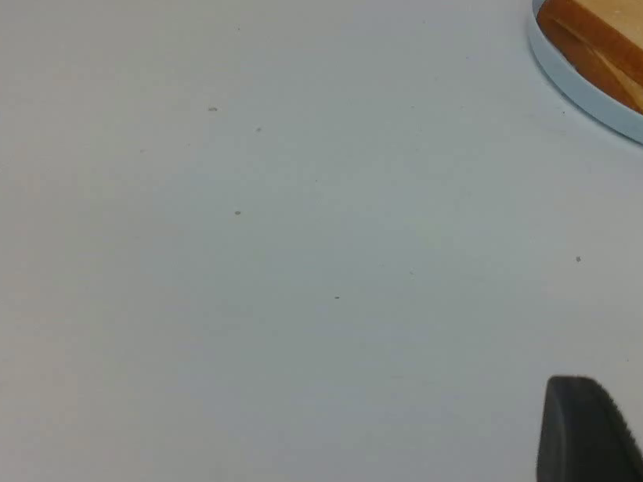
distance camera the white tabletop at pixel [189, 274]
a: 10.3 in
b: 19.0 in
a
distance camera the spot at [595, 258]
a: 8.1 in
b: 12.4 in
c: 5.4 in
b
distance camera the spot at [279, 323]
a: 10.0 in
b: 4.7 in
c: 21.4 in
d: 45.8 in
a
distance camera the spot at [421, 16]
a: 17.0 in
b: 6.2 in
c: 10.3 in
a
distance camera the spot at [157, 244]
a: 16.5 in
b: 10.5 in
b
